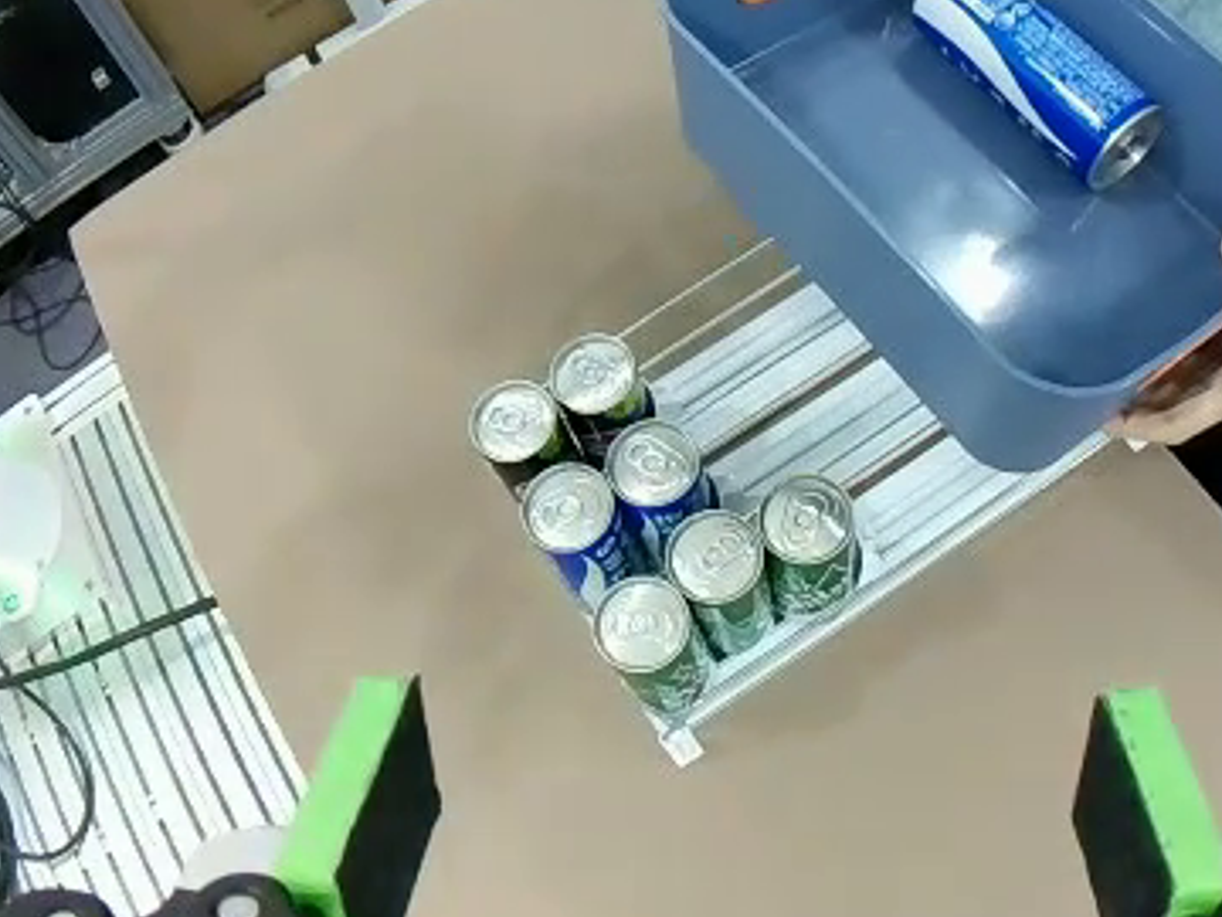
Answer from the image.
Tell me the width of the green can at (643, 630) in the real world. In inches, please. 2.0
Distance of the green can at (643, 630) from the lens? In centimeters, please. 62.6
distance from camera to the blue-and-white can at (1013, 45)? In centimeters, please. 56.7
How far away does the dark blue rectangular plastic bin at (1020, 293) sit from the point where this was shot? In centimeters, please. 57.1
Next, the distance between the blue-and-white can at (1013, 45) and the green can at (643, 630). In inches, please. 13.8
